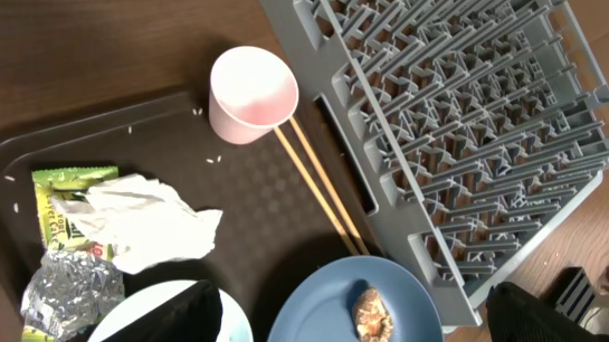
Operator: Sweeping upward from the bottom border of the picture, would the pink cup be reached after the yellow-green packet at (x=63, y=182)?
Robot: Yes
Operator: If sunlight bounced off a mirror at the pink cup and landed on the yellow-green packet at (x=63, y=182), which way in the frame would the reflected light travel, left or right?
Robot: Left
Operator: If the robot's leftward approach in the camera view was meant to end in line with the pink cup, which error did it make, stopped short or overshot?
Robot: Stopped short
Operator: If I push the yellow-green packet at (x=63, y=182) from its right side, will it move toward the centre or away from the centre of the photo?
Robot: Away from the centre
Operator: Does a band rising from the image's bottom edge touch the pink cup before it touches the yellow-green packet at (x=63, y=182)?
Robot: No
